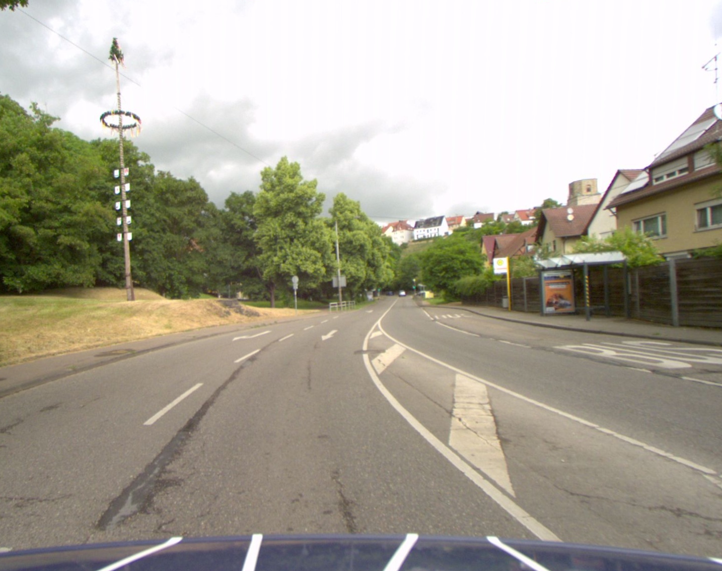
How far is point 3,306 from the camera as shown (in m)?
22.4

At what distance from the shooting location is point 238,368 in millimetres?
10857

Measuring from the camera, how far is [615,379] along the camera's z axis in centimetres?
980

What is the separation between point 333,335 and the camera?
65.0ft

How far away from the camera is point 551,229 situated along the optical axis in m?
58.0

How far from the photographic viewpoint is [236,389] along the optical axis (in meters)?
8.40

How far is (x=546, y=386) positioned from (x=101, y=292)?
39189 mm

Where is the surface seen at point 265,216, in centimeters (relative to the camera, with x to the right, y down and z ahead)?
(-1011, -702, 4587)

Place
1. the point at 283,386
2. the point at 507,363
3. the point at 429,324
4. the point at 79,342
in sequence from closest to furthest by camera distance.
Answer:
the point at 283,386, the point at 507,363, the point at 79,342, the point at 429,324

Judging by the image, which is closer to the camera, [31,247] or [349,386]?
[349,386]

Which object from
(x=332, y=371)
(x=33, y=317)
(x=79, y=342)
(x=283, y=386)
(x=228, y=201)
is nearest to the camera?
(x=283, y=386)

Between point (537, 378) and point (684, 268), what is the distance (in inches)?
356

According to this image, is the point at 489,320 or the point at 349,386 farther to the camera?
the point at 489,320

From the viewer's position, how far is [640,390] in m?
8.78

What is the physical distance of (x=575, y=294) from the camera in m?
24.8

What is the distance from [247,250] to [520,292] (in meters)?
42.3

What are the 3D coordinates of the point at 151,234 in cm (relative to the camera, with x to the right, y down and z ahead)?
(-2197, -540, 4429)

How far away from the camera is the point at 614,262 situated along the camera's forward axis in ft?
68.0

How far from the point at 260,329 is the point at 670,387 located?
17778mm

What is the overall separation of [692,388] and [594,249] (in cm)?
1348

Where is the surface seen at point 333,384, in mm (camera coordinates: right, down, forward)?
(-621, 1926, 8929)

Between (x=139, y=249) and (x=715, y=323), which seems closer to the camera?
(x=715, y=323)

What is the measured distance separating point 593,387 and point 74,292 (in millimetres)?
39773
